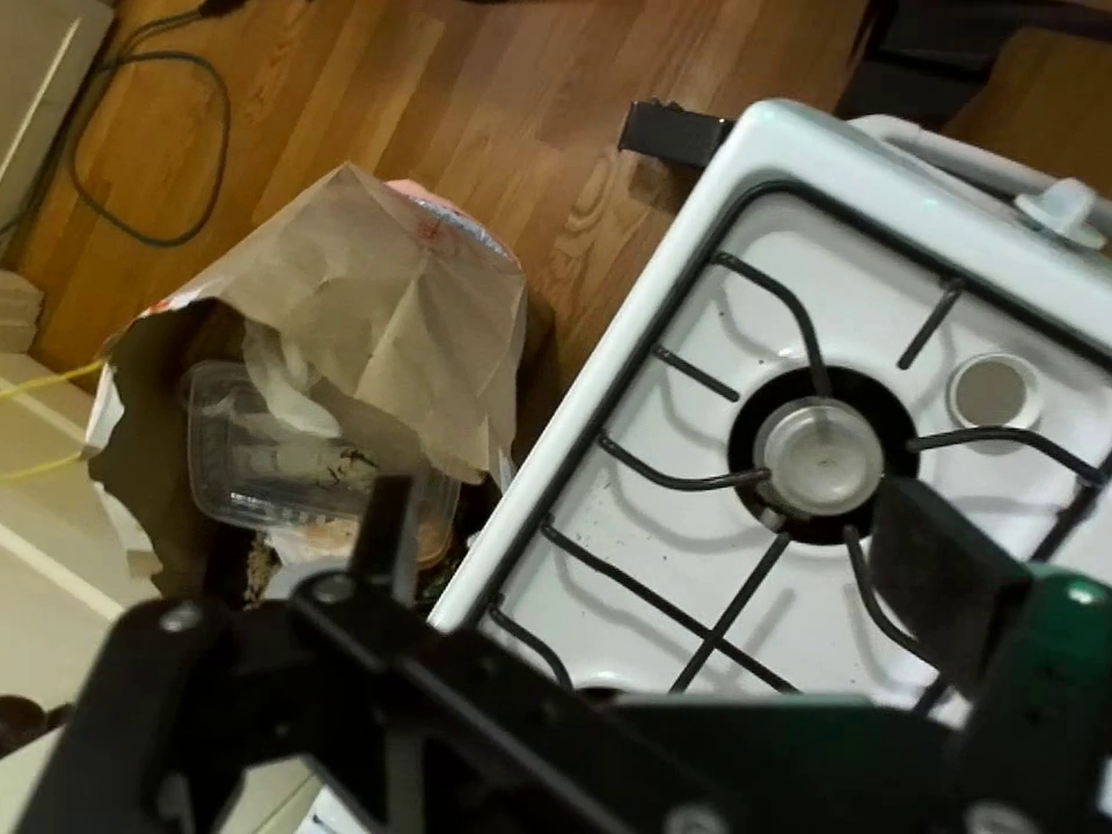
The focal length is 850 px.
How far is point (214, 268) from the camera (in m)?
0.605
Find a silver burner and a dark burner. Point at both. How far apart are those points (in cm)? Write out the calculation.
Silver burner: at (816, 447), depth: about 46.2 cm
Dark burner: at (862, 392), depth: about 46.9 cm
Gap in the image plane: about 4.2 cm
Depth gap = 46.9 - 46.2 = 0.7 cm
Distance = sqrt(gap in the image plane^2 + depth gap^2) = sqrt(4.2^2 + 0.7^2) = 4.3 cm
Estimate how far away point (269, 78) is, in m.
1.559
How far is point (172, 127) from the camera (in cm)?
161.5
